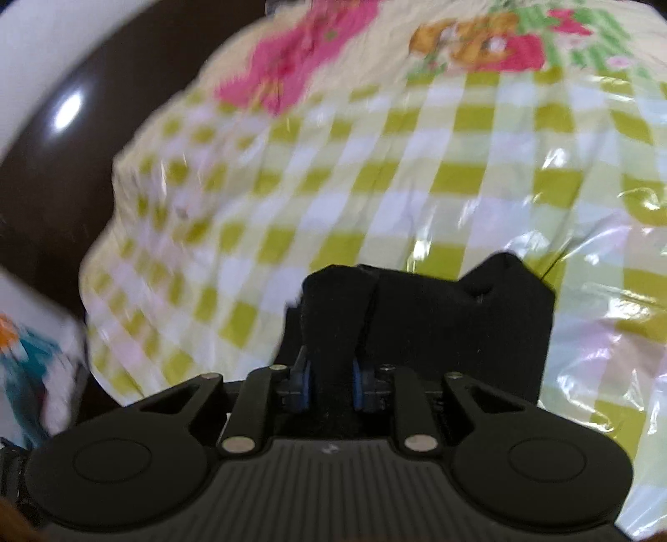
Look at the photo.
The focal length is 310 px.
**What's the camera depth reading for the point at (352, 217)?
Options: 37 centimetres | 61 centimetres**
37 centimetres

**Range to the point at (533, 511)?
Options: 3 centimetres | 1 centimetre | 2 centimetres**
3 centimetres

**Of the point at (84, 355) and the point at (572, 147), which one is farther from the camera?
Options: the point at (572, 147) | the point at (84, 355)**
the point at (84, 355)

**Say whether the point at (256, 405) is located less than 4 centimetres from the camera that shot this.
Options: Yes | No**
No

**farther from camera: the point at (193, 173) or the point at (475, 140)?
Options: the point at (475, 140) | the point at (193, 173)**
the point at (193, 173)

**How far from the point at (475, 140) is the point at (352, 217)?
Options: 10 centimetres | 18 centimetres**
18 centimetres

